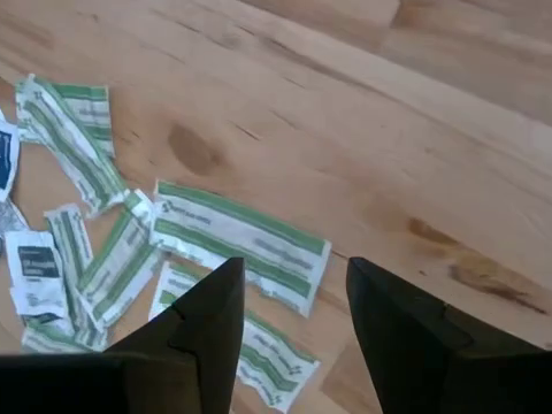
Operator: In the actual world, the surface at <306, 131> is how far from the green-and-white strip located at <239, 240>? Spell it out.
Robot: six centimetres
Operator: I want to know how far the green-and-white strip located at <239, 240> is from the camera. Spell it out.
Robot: seventeen centimetres
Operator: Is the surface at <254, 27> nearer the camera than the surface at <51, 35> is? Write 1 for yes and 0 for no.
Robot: 1
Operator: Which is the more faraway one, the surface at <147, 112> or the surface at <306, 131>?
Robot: the surface at <147, 112>
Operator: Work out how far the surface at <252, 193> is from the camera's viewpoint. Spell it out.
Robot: sixteen centimetres
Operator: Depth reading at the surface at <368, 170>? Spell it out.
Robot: fourteen centimetres
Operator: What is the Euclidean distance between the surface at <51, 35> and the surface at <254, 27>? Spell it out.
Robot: thirteen centimetres
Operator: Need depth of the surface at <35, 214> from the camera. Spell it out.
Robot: twenty-three centimetres
